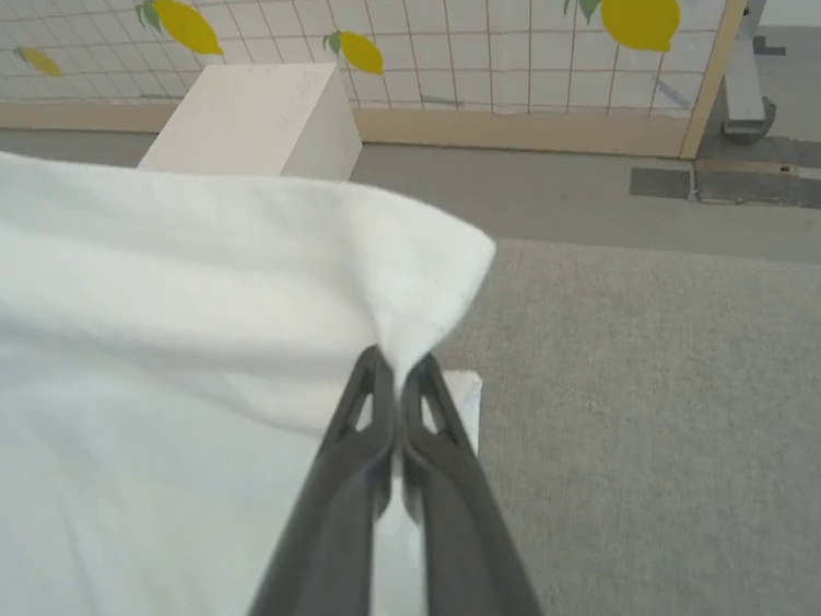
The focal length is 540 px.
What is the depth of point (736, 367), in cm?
19.9
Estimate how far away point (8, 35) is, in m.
0.885
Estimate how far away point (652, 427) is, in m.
0.192
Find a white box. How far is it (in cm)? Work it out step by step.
Pixel: (261, 120)
Edges: (173, 114), (354, 123)
Apparent span = sqrt((354 - 173)^2 + (123 - 114)^2) = 181 px
Physical span: about 26.0 cm
Depth = focal length * physical span / apparent span = 540 * 26.0 / 181 = 77.6 cm
